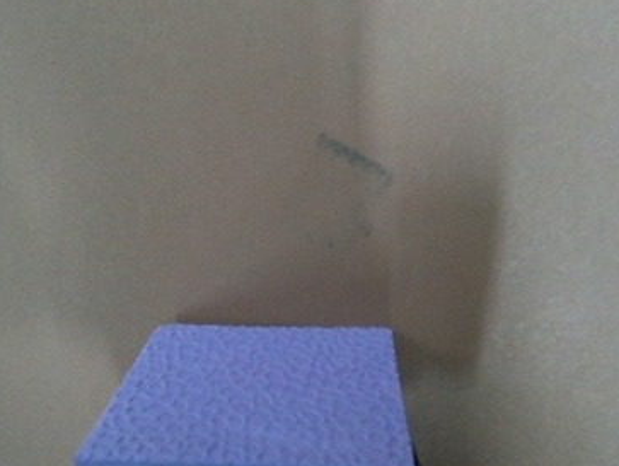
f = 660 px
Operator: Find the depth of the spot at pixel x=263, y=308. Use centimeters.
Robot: Approximately 16.8 centimeters.
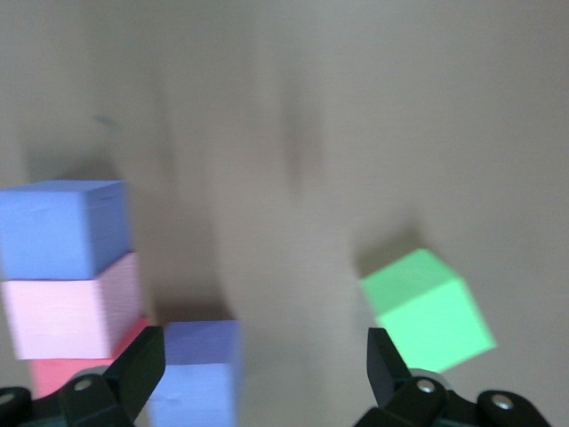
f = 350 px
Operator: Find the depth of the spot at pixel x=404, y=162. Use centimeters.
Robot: Approximately 26.9 centimeters.
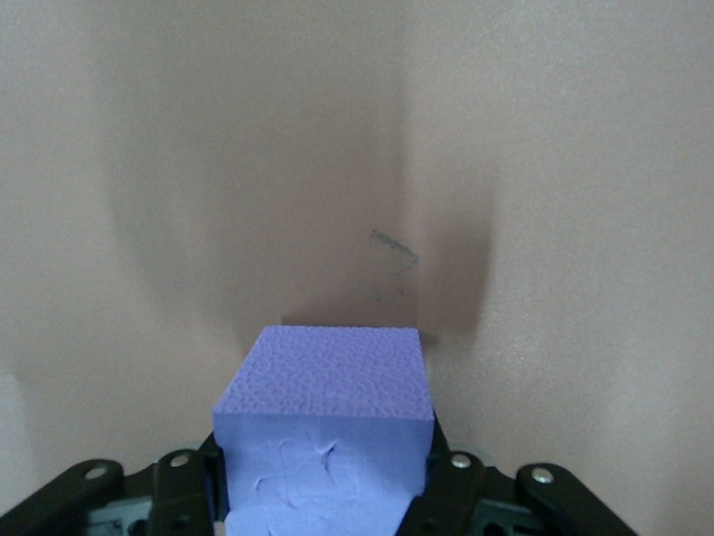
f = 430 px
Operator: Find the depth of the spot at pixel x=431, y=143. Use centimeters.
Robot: Approximately 15.2 centimeters.
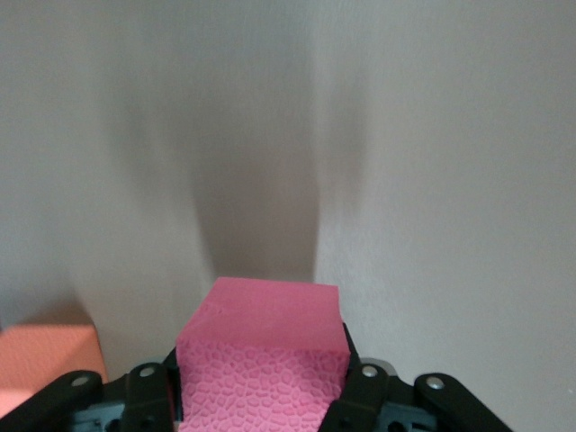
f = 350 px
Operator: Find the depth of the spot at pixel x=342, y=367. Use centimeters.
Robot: Approximately 11.7 centimeters.
